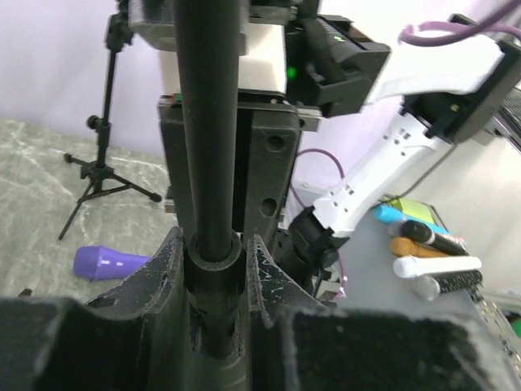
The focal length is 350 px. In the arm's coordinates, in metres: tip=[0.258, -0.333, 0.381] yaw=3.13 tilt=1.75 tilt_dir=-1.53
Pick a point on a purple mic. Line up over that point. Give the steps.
Purple mic: at (102, 264)
Where the gripper would land: below the image
Offset right in the image ≈ -0.089 m
Offset up in the image ≈ 0.205 m
Image right, in the arm's axes = (cos(yaw), sin(yaw)) = (cos(3.13), sin(3.13)) = (-1.000, 0.012)
Image up, in the arm's axes = (-sin(yaw), cos(yaw)) = (-0.012, -1.000)
Move = offset right × image right + offset up × image up = -0.089 × (-1.000, 0.012) + 0.205 × (-0.012, -1.000) = (0.087, -0.206) m
New position = tip + move = (0.258, -0.333) + (0.087, -0.206) = (0.345, -0.539) m
Distance to move = √(0.087² + (-0.206)²) = 0.224 m
Lined up before moving (within 0.02 m)? 0.224 ≥ 0.02, so no
